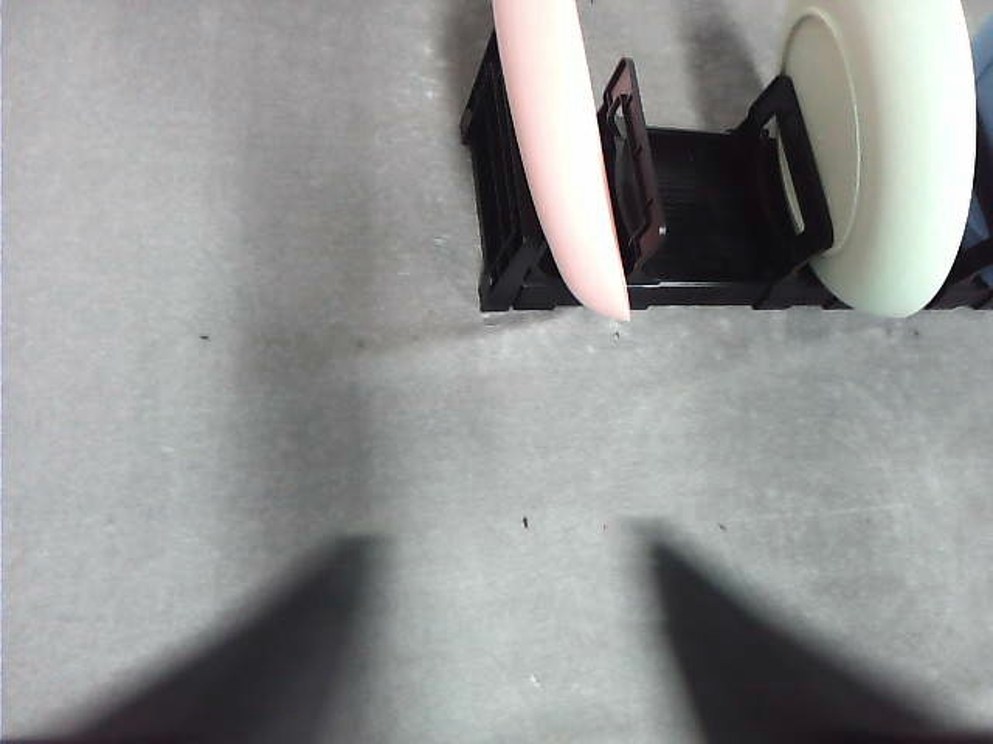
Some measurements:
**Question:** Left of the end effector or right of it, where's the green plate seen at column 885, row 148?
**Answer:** right

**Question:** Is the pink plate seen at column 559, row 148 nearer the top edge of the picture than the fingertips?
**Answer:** yes

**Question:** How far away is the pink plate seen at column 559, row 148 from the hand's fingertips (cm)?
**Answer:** 16.5 cm

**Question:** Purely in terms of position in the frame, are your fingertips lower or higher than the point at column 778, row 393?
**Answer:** lower

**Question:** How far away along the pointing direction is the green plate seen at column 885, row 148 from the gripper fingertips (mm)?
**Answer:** 203 mm

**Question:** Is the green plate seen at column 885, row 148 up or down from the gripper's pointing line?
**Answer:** up

